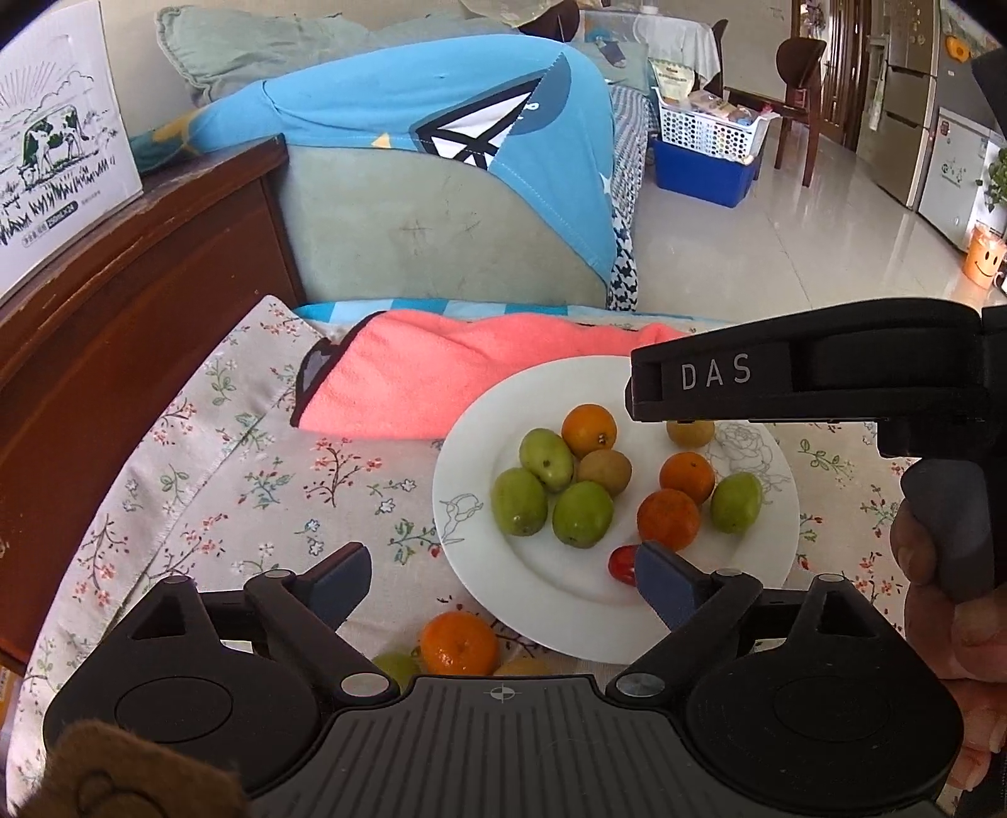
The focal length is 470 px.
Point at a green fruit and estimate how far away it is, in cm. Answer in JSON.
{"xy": [519, 501], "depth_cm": 22.4}
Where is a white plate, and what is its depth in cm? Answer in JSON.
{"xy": [554, 592], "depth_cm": 20.9}
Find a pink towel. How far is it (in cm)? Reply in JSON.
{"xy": [407, 373], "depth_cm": 30.4}
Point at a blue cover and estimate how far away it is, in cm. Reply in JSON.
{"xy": [522, 109], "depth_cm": 28.9}
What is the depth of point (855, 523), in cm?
22.6
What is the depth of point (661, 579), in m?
0.120
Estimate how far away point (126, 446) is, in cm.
25.5
